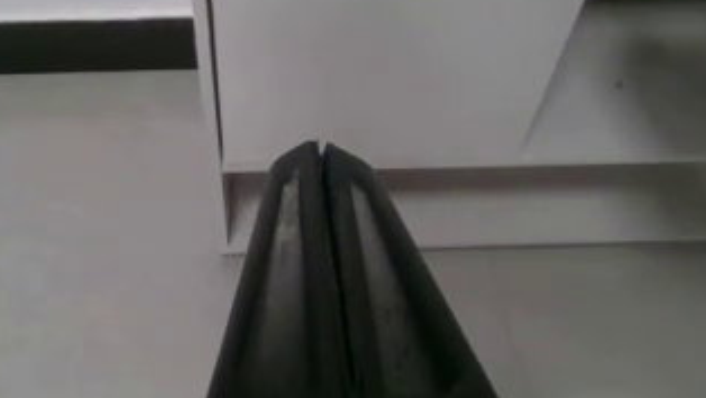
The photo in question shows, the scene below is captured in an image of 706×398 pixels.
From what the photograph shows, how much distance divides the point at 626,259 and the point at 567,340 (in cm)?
9.9

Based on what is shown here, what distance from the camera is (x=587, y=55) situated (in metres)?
0.592

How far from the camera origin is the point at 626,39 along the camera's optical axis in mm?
604

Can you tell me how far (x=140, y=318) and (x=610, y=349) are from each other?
37.2 cm

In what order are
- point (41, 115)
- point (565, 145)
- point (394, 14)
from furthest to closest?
point (41, 115), point (565, 145), point (394, 14)

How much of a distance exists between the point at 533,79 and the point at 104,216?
0.363m

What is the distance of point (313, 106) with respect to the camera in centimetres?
47.0

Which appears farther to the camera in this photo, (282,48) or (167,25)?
(167,25)

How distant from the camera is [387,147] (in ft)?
1.688

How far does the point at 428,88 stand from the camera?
1.549 feet

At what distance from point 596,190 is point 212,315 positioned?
34.4 cm

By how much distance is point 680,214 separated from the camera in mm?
664

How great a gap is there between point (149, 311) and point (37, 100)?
24.8 centimetres

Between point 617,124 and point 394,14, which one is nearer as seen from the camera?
point 394,14

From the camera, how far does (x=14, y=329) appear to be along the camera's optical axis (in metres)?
0.550

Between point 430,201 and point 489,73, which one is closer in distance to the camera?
point 489,73

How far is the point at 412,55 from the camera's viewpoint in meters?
0.447

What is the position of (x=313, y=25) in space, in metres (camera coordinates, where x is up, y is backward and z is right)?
(0.098, -0.417, -0.023)

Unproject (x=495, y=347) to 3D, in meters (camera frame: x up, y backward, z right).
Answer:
(-0.116, -0.596, 0.110)

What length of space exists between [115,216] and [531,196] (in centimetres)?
35.6

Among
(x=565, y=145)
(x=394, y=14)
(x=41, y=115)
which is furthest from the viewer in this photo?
(x=41, y=115)

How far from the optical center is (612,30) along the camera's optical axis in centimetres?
60.9

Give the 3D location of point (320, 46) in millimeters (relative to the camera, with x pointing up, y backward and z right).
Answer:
(89, -430, -20)
